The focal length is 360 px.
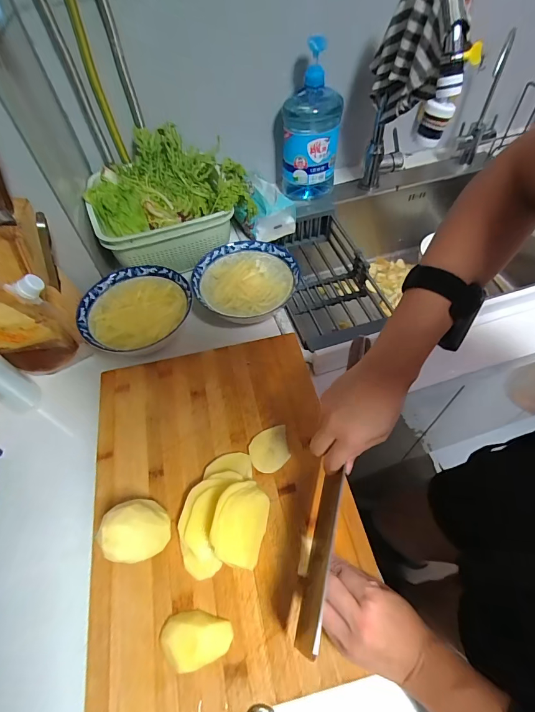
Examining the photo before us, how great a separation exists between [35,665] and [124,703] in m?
0.120

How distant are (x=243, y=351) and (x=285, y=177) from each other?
1.473 feet

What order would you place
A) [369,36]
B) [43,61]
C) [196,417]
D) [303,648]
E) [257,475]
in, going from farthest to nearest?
[369,36] > [43,61] > [196,417] > [257,475] > [303,648]

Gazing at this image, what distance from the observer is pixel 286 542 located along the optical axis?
1.323 feet

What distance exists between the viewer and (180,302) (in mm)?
589

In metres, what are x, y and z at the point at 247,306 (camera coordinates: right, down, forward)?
(-0.033, -0.082, 0.590)

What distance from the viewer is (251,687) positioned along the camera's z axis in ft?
1.096

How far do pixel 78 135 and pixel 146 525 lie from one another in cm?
65.7

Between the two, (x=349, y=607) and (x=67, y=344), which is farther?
(x=67, y=344)

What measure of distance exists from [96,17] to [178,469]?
25.90 inches

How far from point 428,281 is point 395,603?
297 mm

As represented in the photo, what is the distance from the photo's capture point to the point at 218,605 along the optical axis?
0.371 meters

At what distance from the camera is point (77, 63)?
559 millimetres

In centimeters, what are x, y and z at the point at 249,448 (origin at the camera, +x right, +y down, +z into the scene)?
(-2.3, 12.0, 46.2)

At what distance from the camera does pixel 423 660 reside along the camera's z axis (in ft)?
0.993

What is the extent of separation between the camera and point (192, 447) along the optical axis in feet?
1.540

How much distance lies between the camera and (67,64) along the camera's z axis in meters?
0.557

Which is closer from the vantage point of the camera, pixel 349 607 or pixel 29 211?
pixel 349 607

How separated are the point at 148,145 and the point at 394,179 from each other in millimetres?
532

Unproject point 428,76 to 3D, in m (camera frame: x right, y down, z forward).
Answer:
(0.245, -0.424, 0.540)

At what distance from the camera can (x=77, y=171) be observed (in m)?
0.657

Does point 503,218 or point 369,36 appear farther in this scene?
point 369,36

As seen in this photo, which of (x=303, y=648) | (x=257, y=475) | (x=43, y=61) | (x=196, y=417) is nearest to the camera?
(x=303, y=648)
